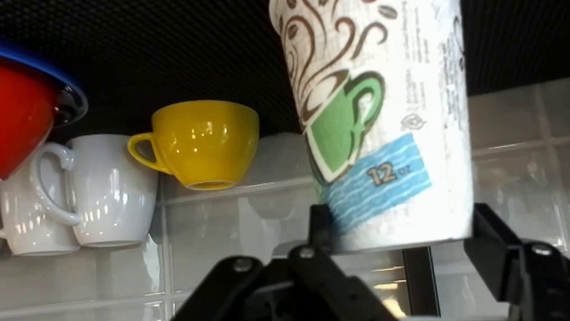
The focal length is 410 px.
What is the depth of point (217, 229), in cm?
43.8
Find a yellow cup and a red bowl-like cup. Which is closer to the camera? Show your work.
Yellow cup: pixel (208, 141), depth ≈ 33.5 cm
Red bowl-like cup: pixel (7, 103), depth ≈ 21.3 cm
Compare the depths: 21.3 < 33.5
Closer: red bowl-like cup
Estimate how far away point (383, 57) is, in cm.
13.8
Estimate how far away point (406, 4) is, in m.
0.137
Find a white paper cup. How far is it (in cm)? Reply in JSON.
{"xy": [378, 113], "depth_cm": 14.1}
